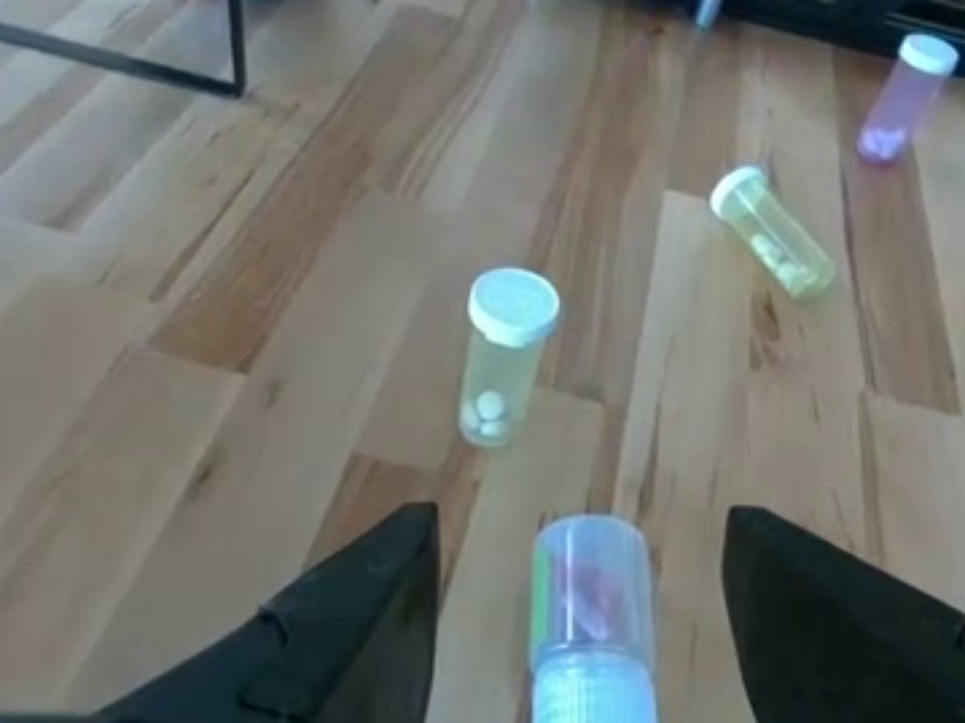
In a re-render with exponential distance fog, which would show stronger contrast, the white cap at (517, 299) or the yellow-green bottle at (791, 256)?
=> the white cap
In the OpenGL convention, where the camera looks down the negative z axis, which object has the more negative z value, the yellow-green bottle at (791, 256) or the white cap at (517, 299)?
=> the yellow-green bottle
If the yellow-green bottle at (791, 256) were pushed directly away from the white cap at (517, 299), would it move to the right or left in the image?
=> right
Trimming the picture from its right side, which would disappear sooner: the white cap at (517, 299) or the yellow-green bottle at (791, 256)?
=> the yellow-green bottle
